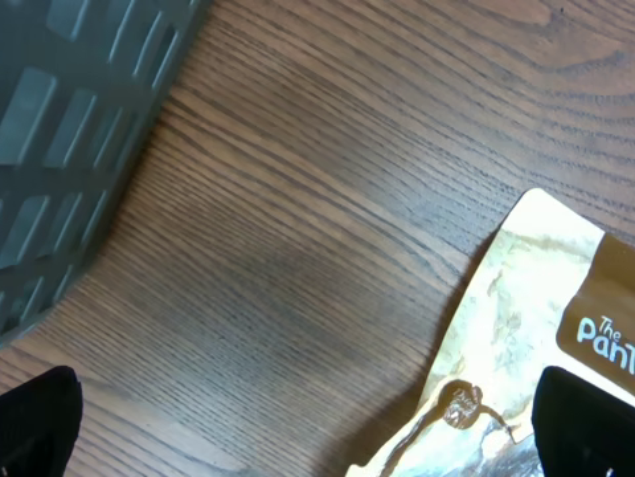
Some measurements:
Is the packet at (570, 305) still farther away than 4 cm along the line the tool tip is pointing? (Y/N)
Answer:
Y
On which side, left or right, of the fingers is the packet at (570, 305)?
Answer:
The packet at (570, 305)? right.
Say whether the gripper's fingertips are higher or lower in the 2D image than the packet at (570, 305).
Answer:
In the 2D image, the gripper's fingertips appear lower than the packet at (570, 305).
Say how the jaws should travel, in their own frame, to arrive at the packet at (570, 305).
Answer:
Shift 12.8 cm to the right, 4.4 cm down and 9.6 cm forward.
